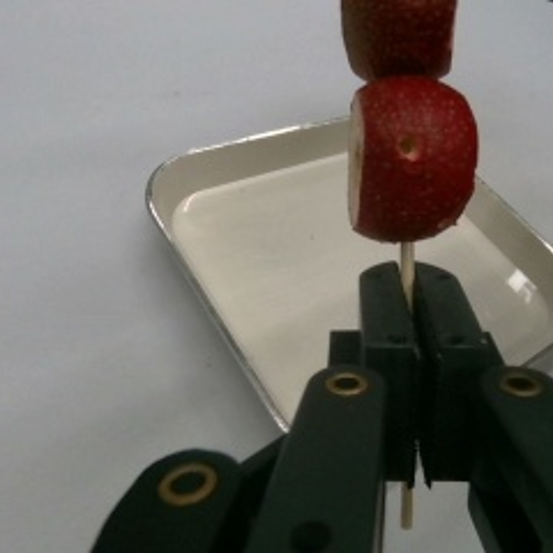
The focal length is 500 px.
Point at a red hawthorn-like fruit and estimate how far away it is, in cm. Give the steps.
Location: (411, 120)
Edge pixels: (413, 77), (413, 240)
Size in pixels = 240 - 77 = 163 px
Actual size ~ 2.8 cm
Distance = focal length * actual size / size in pixels = 500 * 2.8 / 163 = 8.6 cm
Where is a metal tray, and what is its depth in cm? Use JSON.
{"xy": [245, 199], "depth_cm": 22.6}
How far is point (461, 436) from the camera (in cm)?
7.8
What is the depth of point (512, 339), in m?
0.21
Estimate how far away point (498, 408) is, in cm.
6.6
